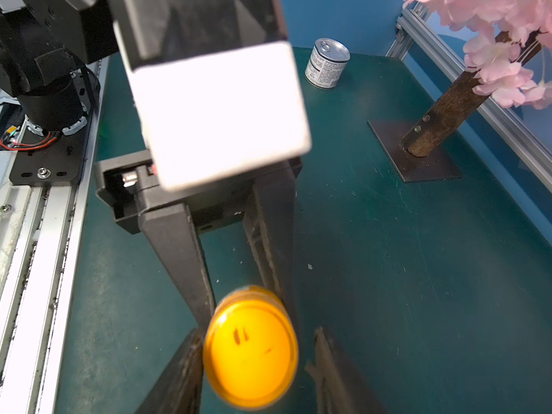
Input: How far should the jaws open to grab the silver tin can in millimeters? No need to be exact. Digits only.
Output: 71
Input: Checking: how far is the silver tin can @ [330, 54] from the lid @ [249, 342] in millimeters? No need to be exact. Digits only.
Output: 563
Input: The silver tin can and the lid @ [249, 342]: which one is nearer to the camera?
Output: lid
